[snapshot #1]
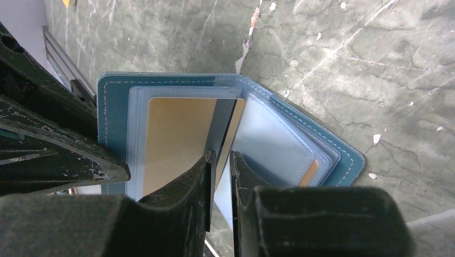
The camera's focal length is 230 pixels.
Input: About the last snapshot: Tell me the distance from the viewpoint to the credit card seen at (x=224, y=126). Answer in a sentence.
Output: That's 5.5 inches.
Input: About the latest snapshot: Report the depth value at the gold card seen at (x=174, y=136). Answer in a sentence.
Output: The camera is 5.0 inches from the gold card seen at (x=174, y=136).
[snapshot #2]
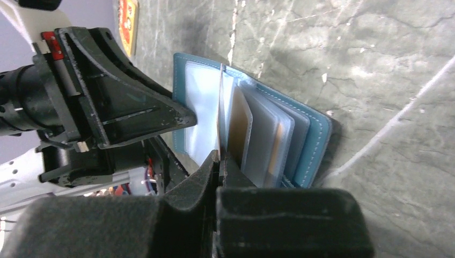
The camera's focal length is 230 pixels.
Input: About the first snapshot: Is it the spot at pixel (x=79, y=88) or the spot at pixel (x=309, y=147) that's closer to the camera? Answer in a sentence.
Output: I'd say the spot at pixel (x=309, y=147).
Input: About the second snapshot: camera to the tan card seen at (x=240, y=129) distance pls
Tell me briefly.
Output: Roughly 5.5 inches from the viewpoint.
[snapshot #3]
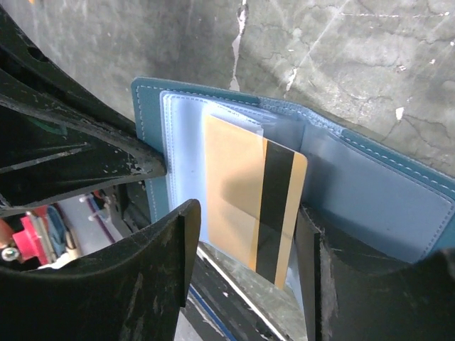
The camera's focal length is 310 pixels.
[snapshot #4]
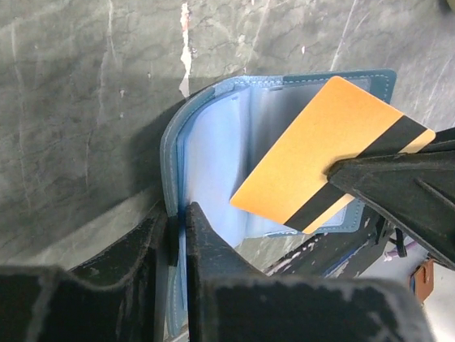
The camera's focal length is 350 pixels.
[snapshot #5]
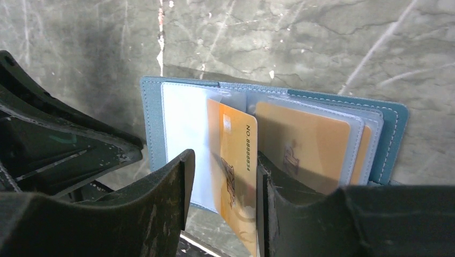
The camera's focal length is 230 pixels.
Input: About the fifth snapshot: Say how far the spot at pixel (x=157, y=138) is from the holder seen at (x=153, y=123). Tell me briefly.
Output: approx 0.5 inches
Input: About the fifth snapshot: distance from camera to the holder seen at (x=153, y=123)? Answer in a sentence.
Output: It's about 6.8 inches away.
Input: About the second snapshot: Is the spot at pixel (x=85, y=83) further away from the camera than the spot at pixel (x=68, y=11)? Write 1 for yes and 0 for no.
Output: 0
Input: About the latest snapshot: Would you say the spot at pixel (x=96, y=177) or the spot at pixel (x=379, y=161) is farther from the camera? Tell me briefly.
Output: Looks like the spot at pixel (x=96, y=177).
